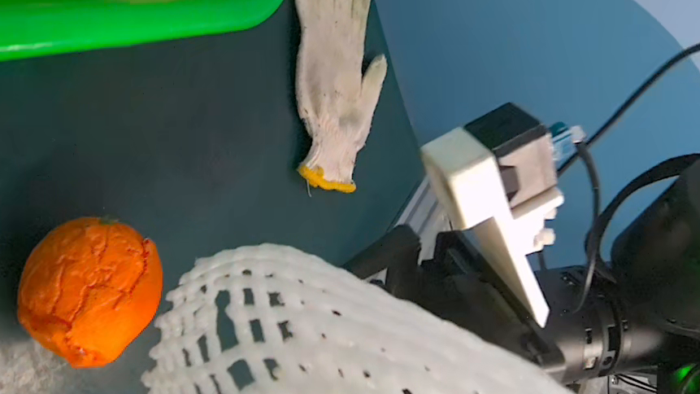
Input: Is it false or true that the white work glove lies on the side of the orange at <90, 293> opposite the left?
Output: True.
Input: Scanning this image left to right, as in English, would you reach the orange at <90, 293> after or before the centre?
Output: Before.
